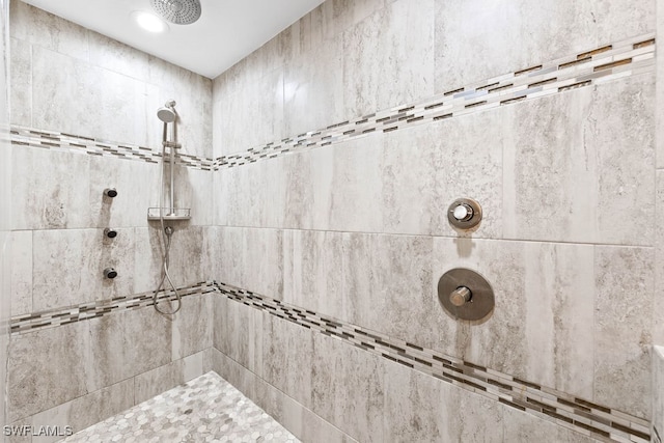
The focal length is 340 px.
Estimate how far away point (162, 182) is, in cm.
226.0
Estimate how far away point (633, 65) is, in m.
1.04
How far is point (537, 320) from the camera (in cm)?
116.9
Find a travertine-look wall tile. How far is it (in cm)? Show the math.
Position in the image: (624, 329)
Endpoints: (621, 248), (624, 410)
Apparent size = sqrt((624 - 621)^2 + (410 - 248)^2) = 162 px
True size: about 50.1 cm
Distance from the camera = focal length * true size / apparent size = 340 * 50.1 / 162 = 105.1 cm
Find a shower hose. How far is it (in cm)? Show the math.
Position in the image: (165, 245)
Endpoints: (163, 145), (167, 313)
Apparent size = sqrt((167 - 163)^2 + (313 - 145)^2) = 168 px
True size: about 111.8 cm
Distance from the camera = focal length * true size / apparent size = 340 * 111.8 / 168 = 226.3 cm
